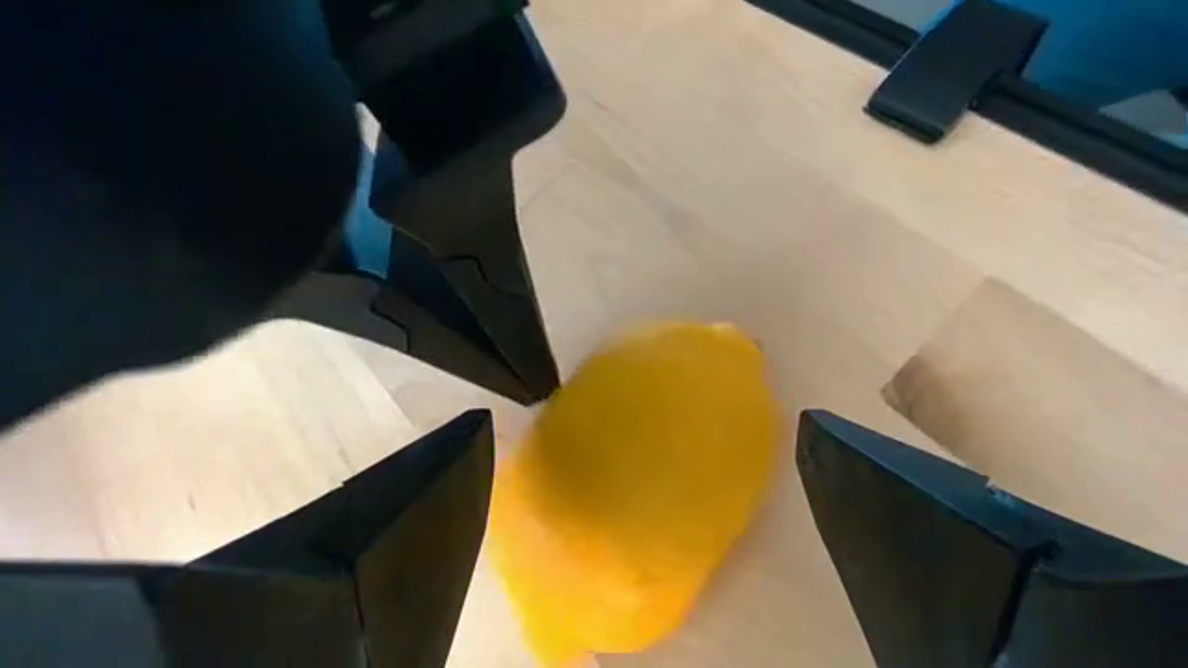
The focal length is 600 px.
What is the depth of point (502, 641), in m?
0.14
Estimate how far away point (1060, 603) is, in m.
0.06
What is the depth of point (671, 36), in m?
0.22
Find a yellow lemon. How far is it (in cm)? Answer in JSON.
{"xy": [633, 475], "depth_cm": 12.1}
